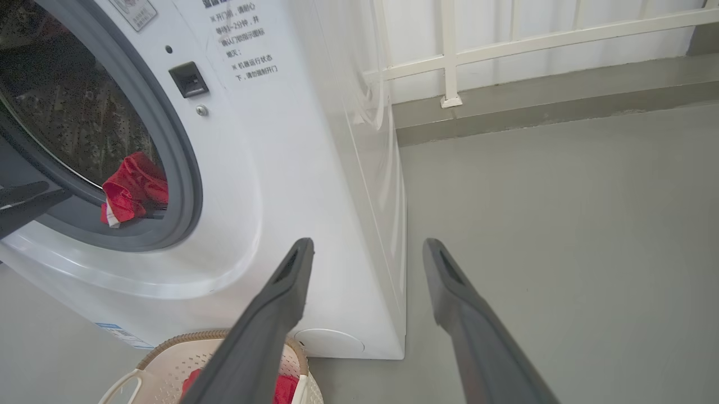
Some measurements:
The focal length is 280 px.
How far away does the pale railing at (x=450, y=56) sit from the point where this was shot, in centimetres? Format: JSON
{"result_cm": 97.6}
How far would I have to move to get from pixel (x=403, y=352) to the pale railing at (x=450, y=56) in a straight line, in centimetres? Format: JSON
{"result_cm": 100.8}
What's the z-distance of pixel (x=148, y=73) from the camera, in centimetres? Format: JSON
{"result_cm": 20.1}
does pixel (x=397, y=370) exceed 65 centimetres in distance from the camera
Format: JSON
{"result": false}
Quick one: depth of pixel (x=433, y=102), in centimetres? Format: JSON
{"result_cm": 114.1}
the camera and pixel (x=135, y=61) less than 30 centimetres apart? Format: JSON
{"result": true}
